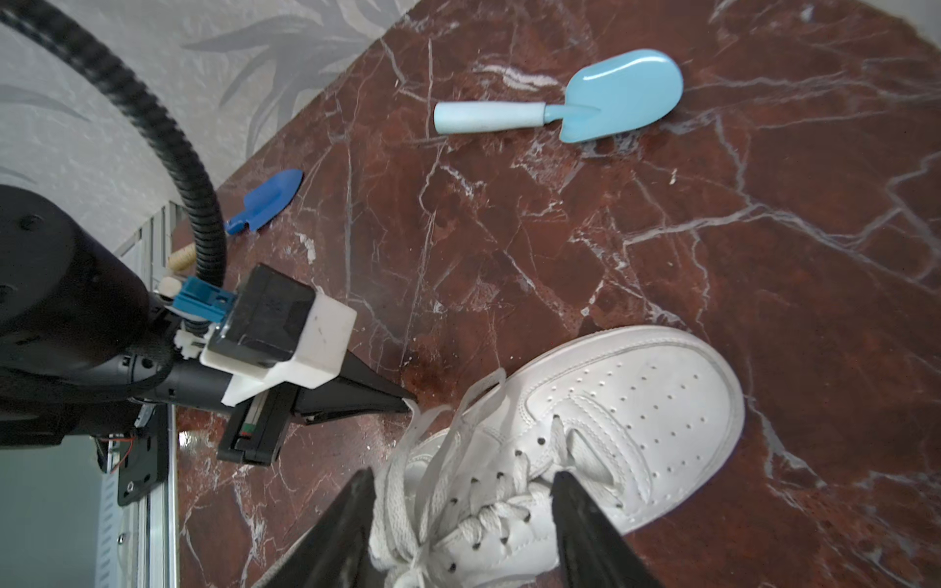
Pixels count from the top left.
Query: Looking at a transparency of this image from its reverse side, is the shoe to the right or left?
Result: left
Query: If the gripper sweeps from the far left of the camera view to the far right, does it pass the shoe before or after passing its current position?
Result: after
